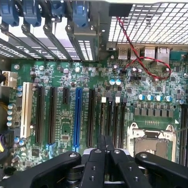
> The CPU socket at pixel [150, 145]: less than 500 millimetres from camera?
Yes
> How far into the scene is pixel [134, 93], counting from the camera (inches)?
I'd say 9.6 inches.
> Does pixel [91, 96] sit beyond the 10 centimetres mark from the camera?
Yes
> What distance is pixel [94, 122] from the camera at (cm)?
Close to 24.4 centimetres.
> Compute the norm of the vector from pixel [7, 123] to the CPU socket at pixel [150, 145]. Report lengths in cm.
Approximately 22.6 centimetres.
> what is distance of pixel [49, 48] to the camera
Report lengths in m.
0.189 metres.
